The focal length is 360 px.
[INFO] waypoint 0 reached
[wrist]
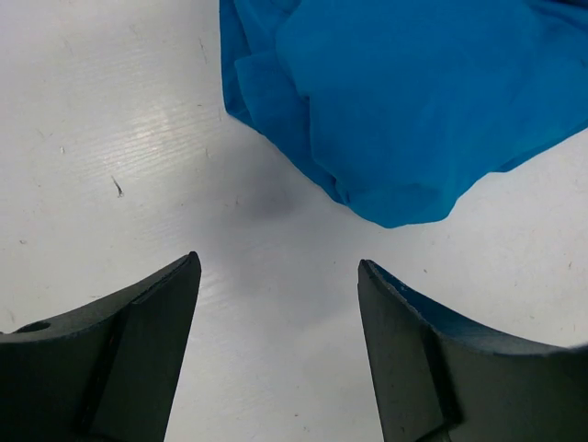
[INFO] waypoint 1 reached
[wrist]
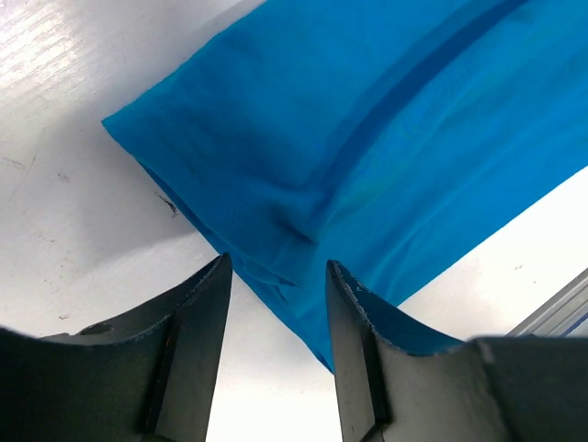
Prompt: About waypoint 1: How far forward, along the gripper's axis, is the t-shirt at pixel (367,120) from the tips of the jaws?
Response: around 6.1 cm

